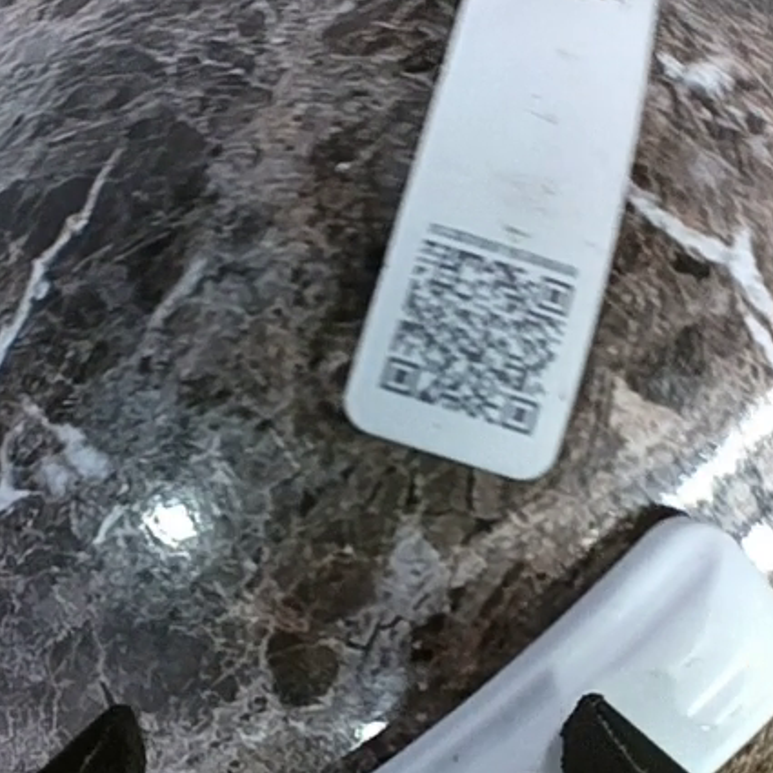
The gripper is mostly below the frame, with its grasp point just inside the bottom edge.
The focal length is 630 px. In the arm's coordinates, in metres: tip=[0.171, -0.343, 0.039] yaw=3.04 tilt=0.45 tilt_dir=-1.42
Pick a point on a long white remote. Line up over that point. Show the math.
Long white remote: at (479, 328)
Spot straight below the gripper: (371, 675)
Gap right in the picture ≈ 0.019 m
Gap up in the picture ≈ 0.066 m
Picture right, in the arm's axes = (cos(yaw), sin(yaw)) = (cos(3.04), sin(3.04)) = (-0.995, 0.101)
Picture up, in the arm's axes = (-sin(yaw), cos(yaw)) = (-0.101, -0.995)
Move = gap right * picture right + gap up * picture up = 0.019 * (-0.995, 0.101) + 0.066 * (-0.101, -0.995) = (-0.026, -0.064) m
Goal = tip + move = (0.171, -0.343) + (-0.026, -0.064) = (0.145, -0.407) m
Distance to move = sqrt((-0.026)^2 + (-0.064)^2) = 0.069 m
Lined up before moving (within 0.02 m)? 0.069 >= 0.02, so no
